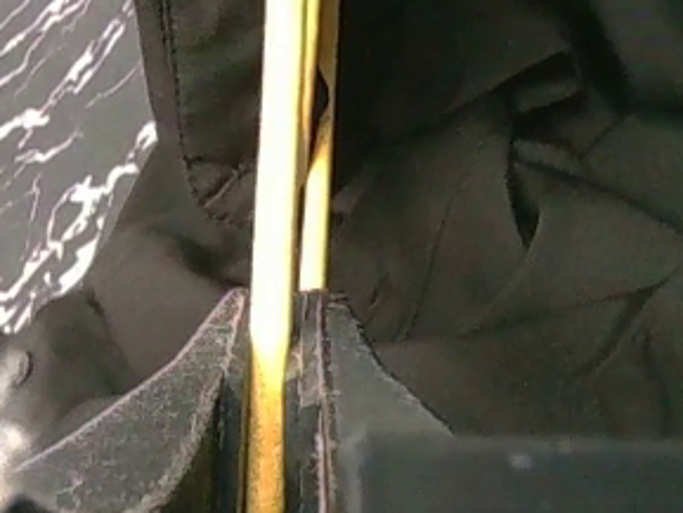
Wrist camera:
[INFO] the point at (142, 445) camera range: 0.08 meters
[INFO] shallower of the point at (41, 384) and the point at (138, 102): the point at (41, 384)
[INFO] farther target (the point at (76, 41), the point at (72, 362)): the point at (76, 41)
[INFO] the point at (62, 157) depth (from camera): 0.46 meters
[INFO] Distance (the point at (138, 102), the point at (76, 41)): 0.08 meters
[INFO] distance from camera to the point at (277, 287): 0.12 meters
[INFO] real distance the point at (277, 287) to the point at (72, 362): 0.22 meters
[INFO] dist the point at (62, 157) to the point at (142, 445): 0.41 meters
